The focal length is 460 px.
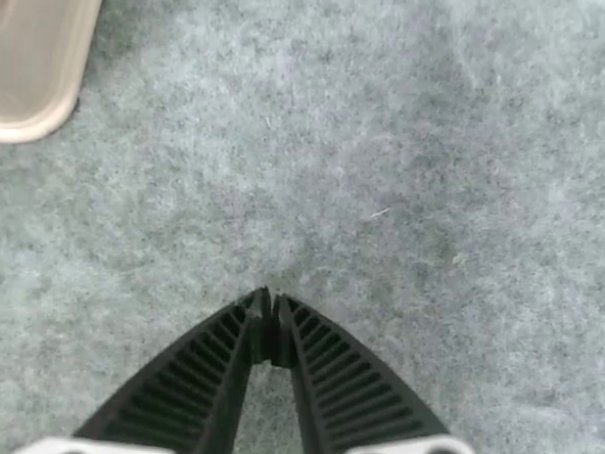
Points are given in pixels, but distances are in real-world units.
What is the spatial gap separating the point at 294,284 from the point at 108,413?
76 mm

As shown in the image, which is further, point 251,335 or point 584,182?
point 584,182

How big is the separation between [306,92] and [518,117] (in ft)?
0.263

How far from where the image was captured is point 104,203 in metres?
0.145

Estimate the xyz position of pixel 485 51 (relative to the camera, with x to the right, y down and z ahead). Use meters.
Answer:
(0.068, -0.065, 0.172)

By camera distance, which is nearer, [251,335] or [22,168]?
[251,335]

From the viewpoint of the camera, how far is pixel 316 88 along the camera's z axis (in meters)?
0.161

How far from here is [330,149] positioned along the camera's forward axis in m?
0.159

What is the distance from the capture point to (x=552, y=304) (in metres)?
0.164

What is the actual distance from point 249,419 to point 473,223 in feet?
0.329

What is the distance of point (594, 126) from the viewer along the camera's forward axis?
17.6 centimetres

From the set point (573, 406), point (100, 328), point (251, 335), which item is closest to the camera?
point (251, 335)

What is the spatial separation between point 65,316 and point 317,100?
0.348 ft

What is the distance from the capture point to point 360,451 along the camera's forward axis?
0.252ft

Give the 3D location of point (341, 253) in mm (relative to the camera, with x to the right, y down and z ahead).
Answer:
(13, 9, 154)

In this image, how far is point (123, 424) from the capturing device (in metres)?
0.081

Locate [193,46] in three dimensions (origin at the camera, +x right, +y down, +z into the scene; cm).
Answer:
(-3.7, -6.1, 15.6)

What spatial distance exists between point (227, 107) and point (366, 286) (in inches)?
2.99

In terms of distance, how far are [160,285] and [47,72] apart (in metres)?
0.072

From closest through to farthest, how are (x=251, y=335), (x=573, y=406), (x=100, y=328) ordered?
(x=251, y=335), (x=100, y=328), (x=573, y=406)

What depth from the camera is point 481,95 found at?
0.560 ft

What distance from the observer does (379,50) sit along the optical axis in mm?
166
